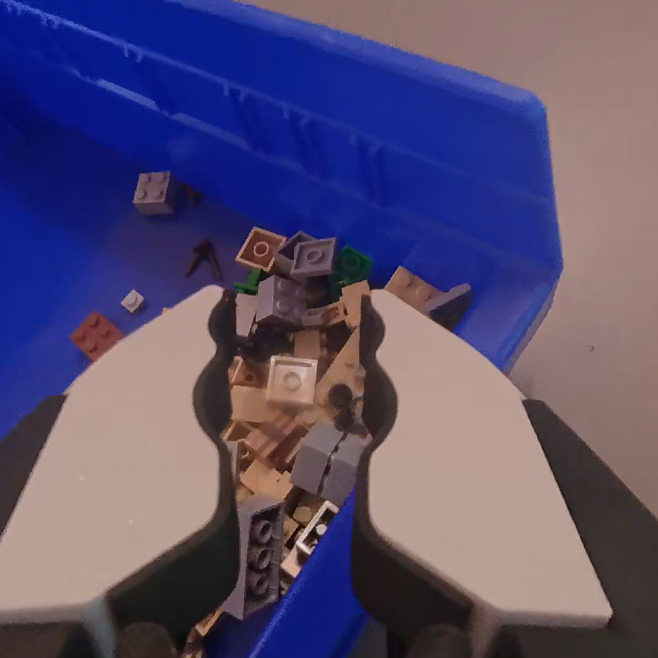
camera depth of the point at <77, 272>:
0.258 m.
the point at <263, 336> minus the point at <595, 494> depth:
0.126 m.
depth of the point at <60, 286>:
0.257 m.
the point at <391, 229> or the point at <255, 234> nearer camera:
The point at <391, 229>.
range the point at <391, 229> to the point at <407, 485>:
0.118 m.
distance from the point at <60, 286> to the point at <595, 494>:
0.244 m.
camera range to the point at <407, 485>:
0.078 m.
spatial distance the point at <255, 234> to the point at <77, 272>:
0.093 m.
